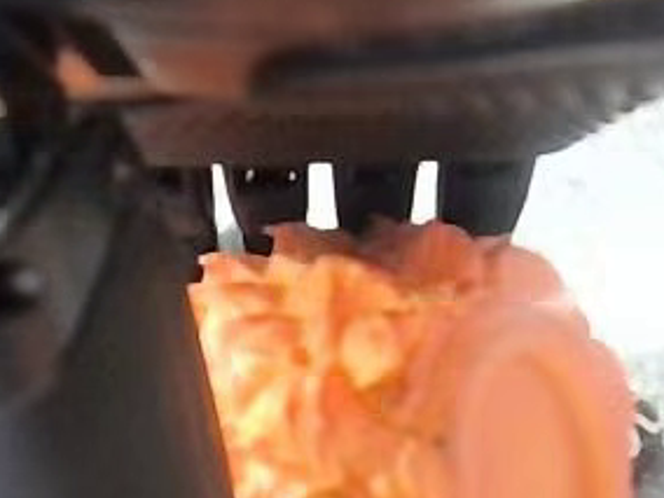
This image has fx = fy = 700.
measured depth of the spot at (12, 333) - 44 mm
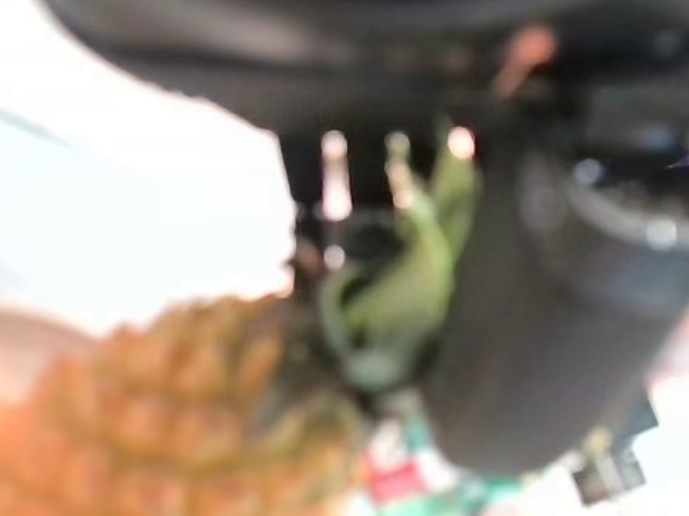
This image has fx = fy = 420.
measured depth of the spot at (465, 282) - 65 mm
